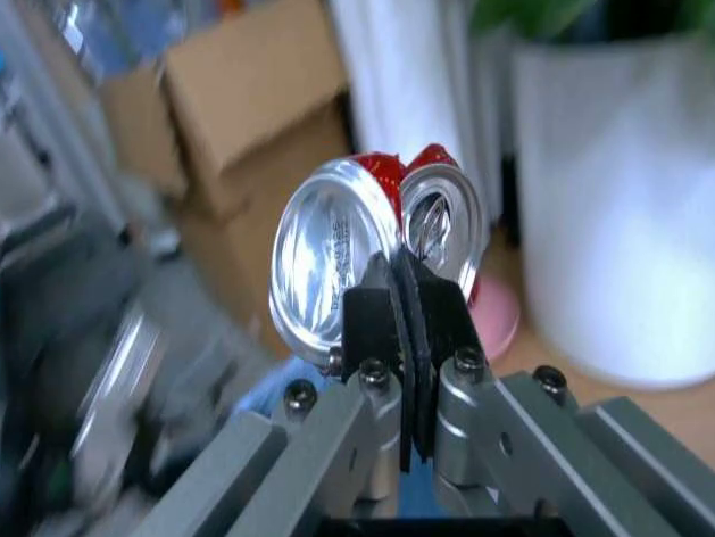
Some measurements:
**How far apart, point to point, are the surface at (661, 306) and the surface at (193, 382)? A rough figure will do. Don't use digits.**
ninety centimetres

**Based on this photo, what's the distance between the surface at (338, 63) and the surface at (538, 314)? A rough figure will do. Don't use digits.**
fifty-six centimetres

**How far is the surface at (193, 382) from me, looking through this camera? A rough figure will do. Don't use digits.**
eighty-four centimetres

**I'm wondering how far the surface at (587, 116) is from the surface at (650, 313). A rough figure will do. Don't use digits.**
twenty-five centimetres

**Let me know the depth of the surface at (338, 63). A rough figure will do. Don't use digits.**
seventy-seven centimetres

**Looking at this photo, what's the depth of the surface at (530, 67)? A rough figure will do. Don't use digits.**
fifty-five centimetres

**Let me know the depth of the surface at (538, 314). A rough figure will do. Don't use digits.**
seventy-three centimetres

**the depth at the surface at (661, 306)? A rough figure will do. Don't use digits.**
fifty-four centimetres

